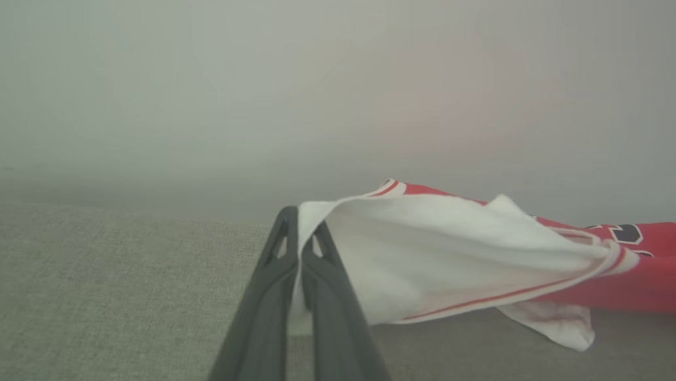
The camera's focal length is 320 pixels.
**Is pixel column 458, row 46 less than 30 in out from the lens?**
yes

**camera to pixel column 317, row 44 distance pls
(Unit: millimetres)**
The camera sees pixel column 317, row 44 at a depth of 309 mm.

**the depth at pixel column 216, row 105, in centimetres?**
In this image, the depth of pixel column 216, row 105 is roughly 34.4 cm.

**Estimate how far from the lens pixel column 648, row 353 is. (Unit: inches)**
Pixel column 648, row 353 sits 8.5 in from the camera.

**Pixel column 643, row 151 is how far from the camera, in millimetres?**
Pixel column 643, row 151 lies at roughly 398 mm from the camera.

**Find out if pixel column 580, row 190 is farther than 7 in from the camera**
yes

